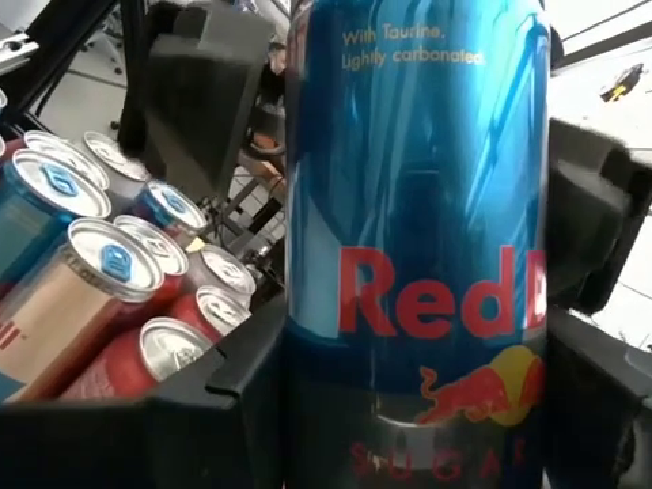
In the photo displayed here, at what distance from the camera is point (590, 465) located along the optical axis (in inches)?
2.73

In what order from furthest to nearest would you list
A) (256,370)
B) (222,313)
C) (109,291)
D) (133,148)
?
(222,313) > (109,291) > (133,148) > (256,370)

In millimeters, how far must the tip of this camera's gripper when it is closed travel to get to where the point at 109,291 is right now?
142

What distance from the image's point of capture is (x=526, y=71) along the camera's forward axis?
72 millimetres

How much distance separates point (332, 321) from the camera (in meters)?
0.07

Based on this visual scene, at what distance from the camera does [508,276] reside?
0.07 m

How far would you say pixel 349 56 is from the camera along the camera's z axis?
7.3 centimetres

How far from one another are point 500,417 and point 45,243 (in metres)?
0.20

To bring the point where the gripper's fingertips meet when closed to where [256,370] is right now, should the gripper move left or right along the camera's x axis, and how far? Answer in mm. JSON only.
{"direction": "left", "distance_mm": 30}

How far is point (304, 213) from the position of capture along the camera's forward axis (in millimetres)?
79

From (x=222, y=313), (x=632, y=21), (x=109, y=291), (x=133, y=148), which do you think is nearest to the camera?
(x=133, y=148)

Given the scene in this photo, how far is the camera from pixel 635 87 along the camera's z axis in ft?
8.27

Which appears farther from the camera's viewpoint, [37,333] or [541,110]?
[37,333]

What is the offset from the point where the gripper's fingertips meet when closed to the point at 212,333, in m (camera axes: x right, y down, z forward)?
(-0.081, 0.032, 0.142)

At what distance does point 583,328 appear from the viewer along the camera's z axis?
8.1 centimetres

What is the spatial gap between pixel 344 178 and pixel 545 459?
6.8cm

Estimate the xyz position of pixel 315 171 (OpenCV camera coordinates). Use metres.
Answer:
(-0.002, -0.013, 0.077)

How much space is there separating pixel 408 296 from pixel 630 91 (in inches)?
129.38

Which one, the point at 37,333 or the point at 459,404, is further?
the point at 37,333

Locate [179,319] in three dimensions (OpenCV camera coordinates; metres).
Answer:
(-0.079, 0.041, 0.246)

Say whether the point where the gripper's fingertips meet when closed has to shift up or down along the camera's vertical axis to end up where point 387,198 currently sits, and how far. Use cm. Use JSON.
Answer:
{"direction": "up", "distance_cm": 2.5}

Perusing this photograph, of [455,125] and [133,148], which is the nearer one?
[455,125]

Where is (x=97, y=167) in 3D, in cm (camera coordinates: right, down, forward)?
(-13.6, -4.6, 27.3)

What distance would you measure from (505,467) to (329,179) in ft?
0.19

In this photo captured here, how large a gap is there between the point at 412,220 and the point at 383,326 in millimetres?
18

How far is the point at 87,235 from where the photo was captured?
0.20 m

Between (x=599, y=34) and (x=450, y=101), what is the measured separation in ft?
9.57
